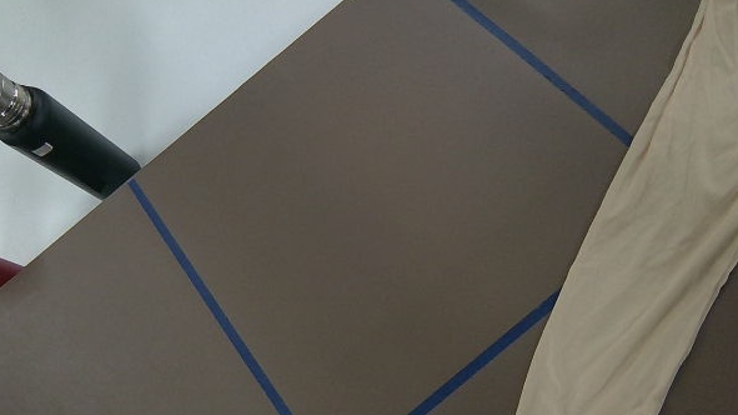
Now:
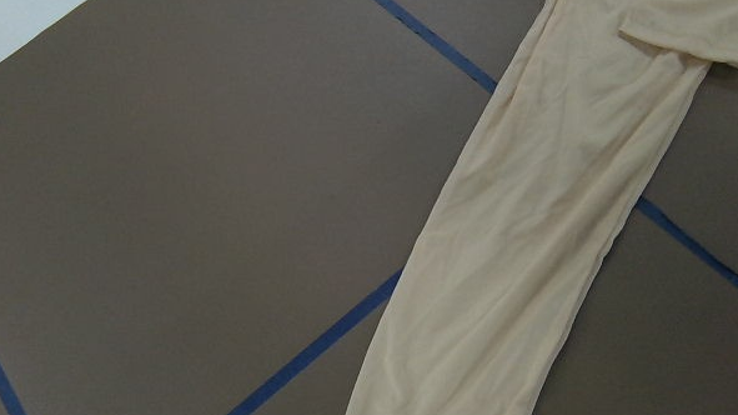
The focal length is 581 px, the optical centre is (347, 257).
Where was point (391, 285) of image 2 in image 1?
[547, 306]
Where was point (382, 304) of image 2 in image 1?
[541, 321]
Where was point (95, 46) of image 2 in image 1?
[290, 98]
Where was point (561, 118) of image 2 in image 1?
[687, 170]
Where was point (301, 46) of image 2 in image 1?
[464, 102]
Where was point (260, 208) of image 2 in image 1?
[440, 239]
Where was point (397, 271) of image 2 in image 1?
[551, 295]
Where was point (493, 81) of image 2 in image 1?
[626, 133]
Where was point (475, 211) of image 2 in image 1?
[616, 247]
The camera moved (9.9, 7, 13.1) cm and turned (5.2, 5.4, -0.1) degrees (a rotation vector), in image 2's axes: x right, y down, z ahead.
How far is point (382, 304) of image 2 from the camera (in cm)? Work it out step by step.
In image 1: (541, 321)
Lens distortion: small
With the camera's turn undone = (541, 321) rotated by (-5.2, -5.4, 0.1) degrees = (484, 373)
Parallax in x = 484 - 382 = 102 px
Pixels from centre = 484 - 347 = 137 px
Depth = (focal length * move right - pixels from centre * move ahead) / parallax = (581 * 9.9 - 137 * 13.1) / 102 = (5751.9 - 1794.7) / 102 = 3957.2 / 102 = 38.8 cm
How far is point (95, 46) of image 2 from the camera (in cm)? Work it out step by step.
In image 1: (290, 98)
Lens distortion: small
With the camera's turn undone = (290, 98) rotated by (-5.2, -5.4, 0.1) degrees = (236, 152)
Parallax in x = 236 - 95 = 141 px
Pixels from centre = 236 - 347 = -111 px
Depth = (focal length * move right - pixels from centre * move ahead) / parallax = (581 * 9.9 - (-111) * 13.1) / 141 = (5751.9 - (-1454.1)) / 141 = 7206 / 141 = 51.1 cm
